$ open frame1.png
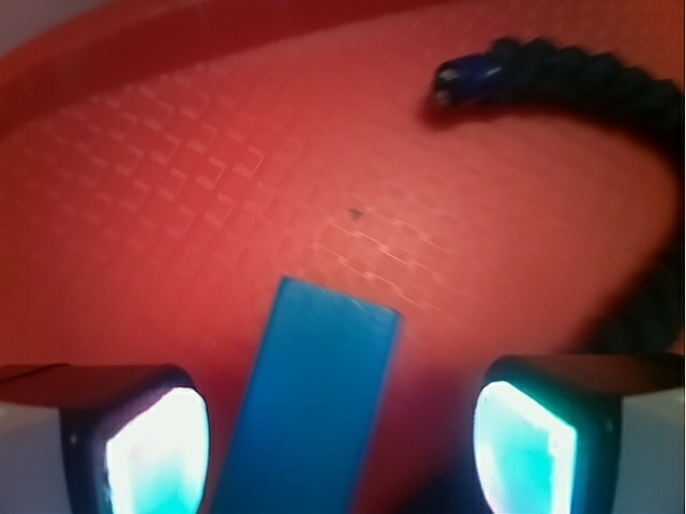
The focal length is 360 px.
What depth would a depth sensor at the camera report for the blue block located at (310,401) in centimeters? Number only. 8.0
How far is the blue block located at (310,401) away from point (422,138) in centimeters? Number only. 7.6
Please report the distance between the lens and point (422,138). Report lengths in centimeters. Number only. 9.8
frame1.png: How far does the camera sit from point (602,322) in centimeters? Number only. 8.7
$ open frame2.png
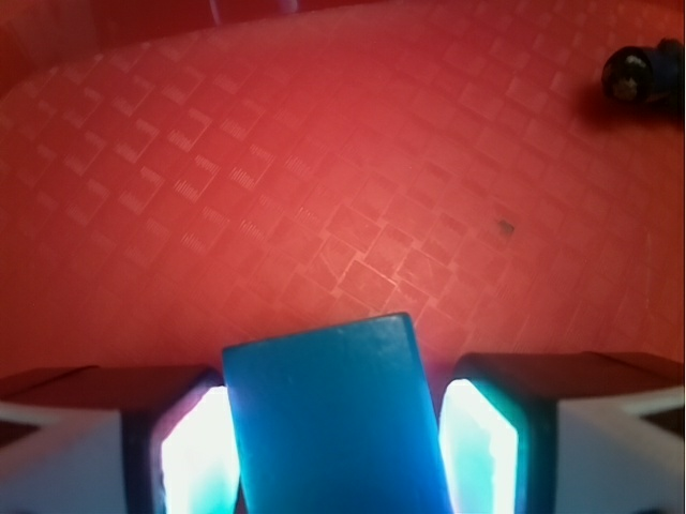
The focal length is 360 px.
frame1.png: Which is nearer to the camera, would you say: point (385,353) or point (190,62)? point (385,353)
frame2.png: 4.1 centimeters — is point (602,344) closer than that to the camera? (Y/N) N.
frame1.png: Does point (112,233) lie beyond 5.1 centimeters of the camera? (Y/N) Y.
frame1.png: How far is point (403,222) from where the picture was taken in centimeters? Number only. 9.6
